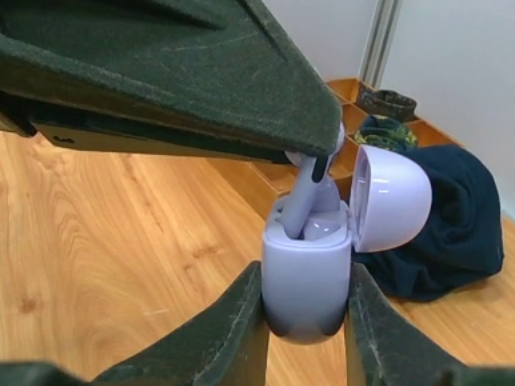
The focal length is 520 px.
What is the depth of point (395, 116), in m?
0.795
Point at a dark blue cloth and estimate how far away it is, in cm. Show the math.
Position in the image: (458, 250)
Opposite edges: (409, 298), (477, 157)
Span in pixels = sqrt((477 - 409)^2 + (298 - 157)^2) = 157 px
Physical span ≈ 17.1 cm
Depth = focal length * physical span / span in pixels = 520 * 17.1 / 157 = 56.6 cm
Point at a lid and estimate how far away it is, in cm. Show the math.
Position in the image: (392, 191)
Opposite edges: (390, 152), (390, 247)
Span in pixels = 247 - 152 = 95 px
Physical span ≈ 2.2 cm
Depth = focal length * physical span / span in pixels = 520 * 2.2 / 95 = 12.0 cm
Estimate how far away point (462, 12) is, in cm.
78.8
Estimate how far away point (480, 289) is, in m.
0.589
